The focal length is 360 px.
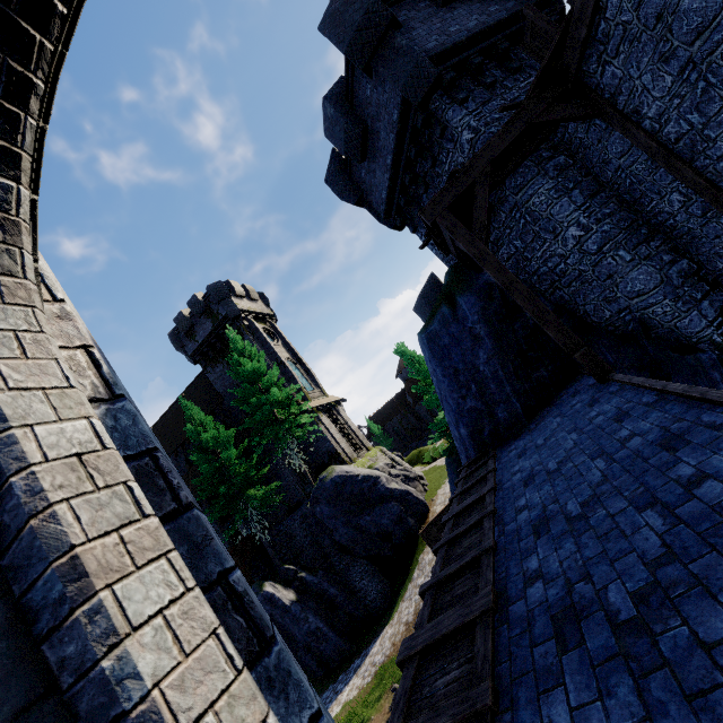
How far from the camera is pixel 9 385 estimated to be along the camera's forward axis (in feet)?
2.63

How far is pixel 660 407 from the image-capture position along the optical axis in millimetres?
4281

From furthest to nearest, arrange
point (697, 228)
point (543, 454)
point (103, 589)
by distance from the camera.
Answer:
point (697, 228)
point (543, 454)
point (103, 589)

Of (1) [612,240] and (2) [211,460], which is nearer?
(1) [612,240]

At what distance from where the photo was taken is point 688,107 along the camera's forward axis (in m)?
5.50

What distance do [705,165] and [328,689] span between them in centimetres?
2524

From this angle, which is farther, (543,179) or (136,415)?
(543,179)

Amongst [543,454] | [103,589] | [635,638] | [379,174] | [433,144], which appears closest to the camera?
[103,589]

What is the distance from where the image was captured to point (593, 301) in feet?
30.2

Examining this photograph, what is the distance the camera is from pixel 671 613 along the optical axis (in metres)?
2.00

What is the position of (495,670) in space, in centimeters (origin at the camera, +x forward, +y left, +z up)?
(257, -95, -220)

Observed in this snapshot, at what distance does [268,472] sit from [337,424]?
763 cm

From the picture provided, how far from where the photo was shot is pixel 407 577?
844 inches

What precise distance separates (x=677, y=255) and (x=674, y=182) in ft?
6.63

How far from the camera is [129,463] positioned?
3.90ft

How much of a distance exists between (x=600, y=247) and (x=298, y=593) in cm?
2457

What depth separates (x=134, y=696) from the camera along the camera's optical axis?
614mm

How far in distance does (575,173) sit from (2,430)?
36.2 ft

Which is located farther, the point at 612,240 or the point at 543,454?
the point at 612,240

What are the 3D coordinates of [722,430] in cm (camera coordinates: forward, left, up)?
(306, -306, -59)

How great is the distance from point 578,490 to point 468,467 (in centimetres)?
517

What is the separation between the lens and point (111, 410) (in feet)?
4.18

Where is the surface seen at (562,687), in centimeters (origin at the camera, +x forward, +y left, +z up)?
(209, -116, -188)
